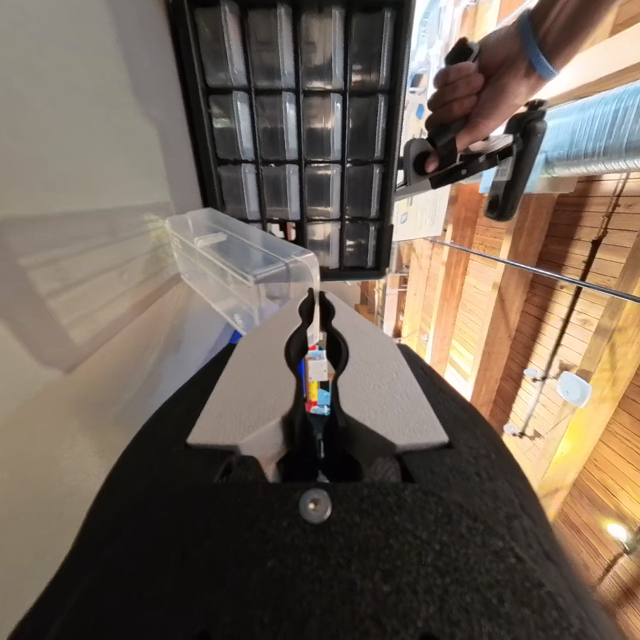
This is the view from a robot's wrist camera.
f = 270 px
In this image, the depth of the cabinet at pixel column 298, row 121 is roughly twenty-seven centimetres.
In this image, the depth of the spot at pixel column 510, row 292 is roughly three hundred twenty-three centimetres.
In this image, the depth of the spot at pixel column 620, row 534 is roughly two hundred twenty-eight centimetres.
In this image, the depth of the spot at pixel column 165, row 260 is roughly twenty-one centimetres.
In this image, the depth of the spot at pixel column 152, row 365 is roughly eighteen centimetres.
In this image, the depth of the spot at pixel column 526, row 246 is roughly three hundred centimetres.
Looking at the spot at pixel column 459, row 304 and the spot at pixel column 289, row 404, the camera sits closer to the spot at pixel column 289, row 404.
